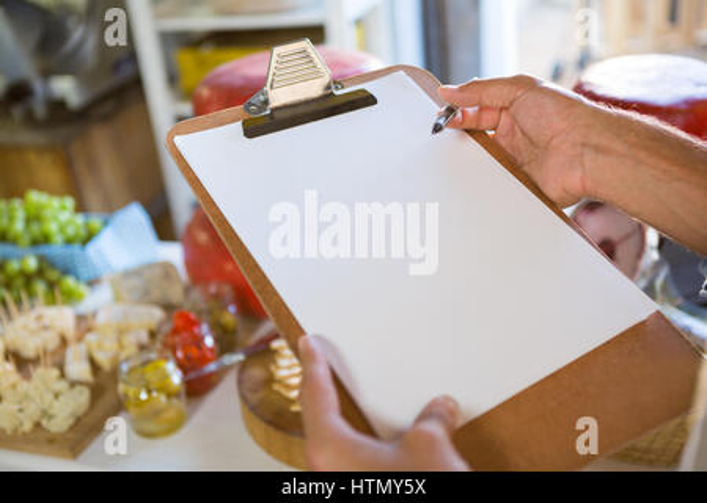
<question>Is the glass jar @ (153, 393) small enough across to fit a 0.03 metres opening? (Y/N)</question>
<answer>N.</answer>
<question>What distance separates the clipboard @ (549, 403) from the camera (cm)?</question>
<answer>76.6 centimetres.</answer>
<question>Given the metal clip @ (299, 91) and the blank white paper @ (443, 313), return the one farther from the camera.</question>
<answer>The metal clip.</answer>
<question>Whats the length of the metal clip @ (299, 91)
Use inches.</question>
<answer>4.1 inches.</answer>
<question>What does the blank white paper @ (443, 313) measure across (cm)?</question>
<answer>20.2 centimetres.</answer>
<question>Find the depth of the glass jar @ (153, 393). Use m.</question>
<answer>1.060 metres.</answer>
